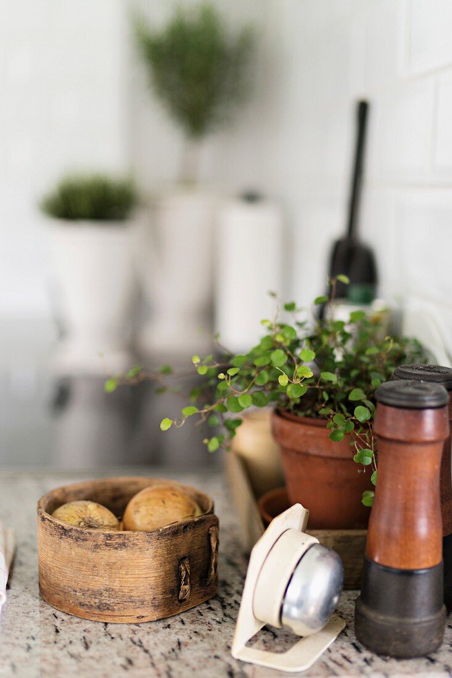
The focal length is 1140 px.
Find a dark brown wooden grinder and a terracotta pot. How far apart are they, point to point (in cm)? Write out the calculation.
Dark brown wooden grinder: at (406, 524), depth ≈ 85.4 cm
Terracotta pot: at (322, 473), depth ≈ 99.6 cm
Gap in the image plane ≈ 5.5 cm
Depth gap = 99.6 - 85.4 = 14.2 cm
Straight-line distance = √(gap in the image plane² + depth gap²) = √(5.5² + 14.2²) = 15.2 cm
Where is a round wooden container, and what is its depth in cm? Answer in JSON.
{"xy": [126, 558], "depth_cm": 90.1}
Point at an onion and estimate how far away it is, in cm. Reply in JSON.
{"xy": [159, 508], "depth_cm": 94.9}
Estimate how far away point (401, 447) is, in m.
0.84
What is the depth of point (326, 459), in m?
0.99
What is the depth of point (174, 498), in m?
0.96
